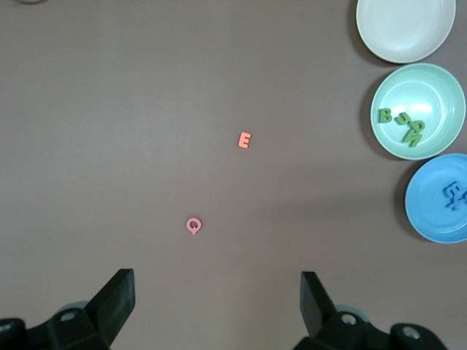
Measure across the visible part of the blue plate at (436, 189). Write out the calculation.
Physical size ≈ 18.7 cm
Opposite edges: (436, 157), (436, 241)
Size in the image = 241 - 157 = 84 px
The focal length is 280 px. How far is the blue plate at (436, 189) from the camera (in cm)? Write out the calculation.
Depth = focal length * physical size / size in the image = 280 * 18.7 / 84 = 62.3 cm
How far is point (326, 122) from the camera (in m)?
0.618
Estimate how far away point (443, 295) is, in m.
0.659
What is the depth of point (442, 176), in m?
0.619
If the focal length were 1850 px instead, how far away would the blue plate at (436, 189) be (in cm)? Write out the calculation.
Depth = focal length * physical size / size in the image = 1850 * 18.7 / 84 = 411.8 cm
